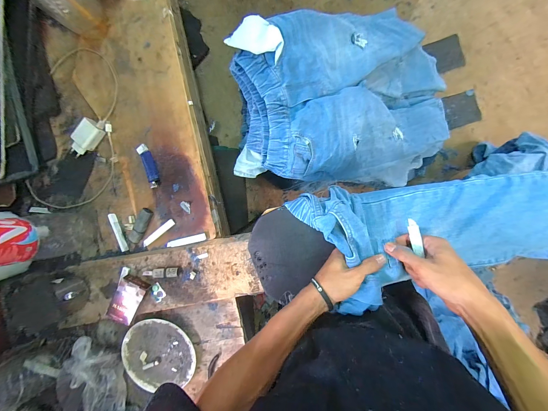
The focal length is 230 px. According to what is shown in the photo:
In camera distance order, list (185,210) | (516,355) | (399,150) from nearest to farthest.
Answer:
(516,355) → (185,210) → (399,150)

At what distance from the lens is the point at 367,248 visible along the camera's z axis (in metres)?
0.384

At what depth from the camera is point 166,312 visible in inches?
20.83

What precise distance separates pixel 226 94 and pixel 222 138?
0.236 m

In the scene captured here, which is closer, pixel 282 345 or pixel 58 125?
pixel 282 345

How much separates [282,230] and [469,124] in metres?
1.270

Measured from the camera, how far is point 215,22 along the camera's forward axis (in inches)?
49.16

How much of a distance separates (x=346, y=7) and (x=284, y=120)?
3.744 feet

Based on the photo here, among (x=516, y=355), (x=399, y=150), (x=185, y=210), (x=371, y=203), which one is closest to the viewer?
(x=516, y=355)

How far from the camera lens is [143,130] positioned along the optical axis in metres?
0.524

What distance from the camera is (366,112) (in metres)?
0.601

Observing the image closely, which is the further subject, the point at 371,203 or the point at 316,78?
the point at 316,78

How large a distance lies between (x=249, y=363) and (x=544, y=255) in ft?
3.550

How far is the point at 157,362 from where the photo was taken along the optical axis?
52.7 cm

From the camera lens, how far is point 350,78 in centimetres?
59.2

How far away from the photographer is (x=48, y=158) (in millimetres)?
564

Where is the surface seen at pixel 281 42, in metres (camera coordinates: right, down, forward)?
(0.015, -0.328, 0.467)

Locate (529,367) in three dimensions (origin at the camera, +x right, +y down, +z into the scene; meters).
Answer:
(0.284, 0.180, 0.259)

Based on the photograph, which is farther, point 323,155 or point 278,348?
point 323,155

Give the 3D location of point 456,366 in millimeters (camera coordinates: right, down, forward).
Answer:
(215, 190, 275)

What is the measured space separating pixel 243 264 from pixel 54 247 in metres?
0.424

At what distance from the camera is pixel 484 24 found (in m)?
1.148

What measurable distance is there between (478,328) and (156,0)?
2.637 ft
